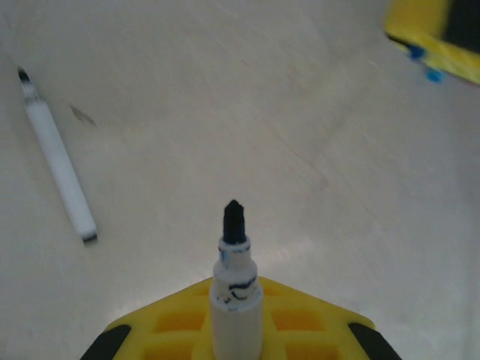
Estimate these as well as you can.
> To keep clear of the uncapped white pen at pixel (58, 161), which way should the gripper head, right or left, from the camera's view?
right
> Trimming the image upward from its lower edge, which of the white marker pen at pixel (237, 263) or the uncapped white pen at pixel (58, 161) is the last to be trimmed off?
the uncapped white pen
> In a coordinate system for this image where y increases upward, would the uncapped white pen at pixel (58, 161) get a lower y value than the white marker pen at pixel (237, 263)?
no
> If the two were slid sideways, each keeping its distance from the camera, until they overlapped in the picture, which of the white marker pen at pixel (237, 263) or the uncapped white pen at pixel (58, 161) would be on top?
the white marker pen
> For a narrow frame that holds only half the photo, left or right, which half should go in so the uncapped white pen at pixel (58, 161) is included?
left
